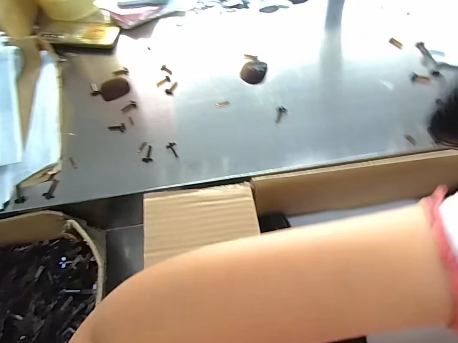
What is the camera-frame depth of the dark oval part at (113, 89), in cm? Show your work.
Edge pixels: (100, 94), (129, 82)
Real size across the line of sight ≈ 5.6 cm
Apparent size = sqrt((129 - 100)^2 + (94 - 82)^2) = 31 px
Focal length ≈ 310 px
Distance = focal length * real size / apparent size = 310 * 5.6 / 31 = 56.0 cm
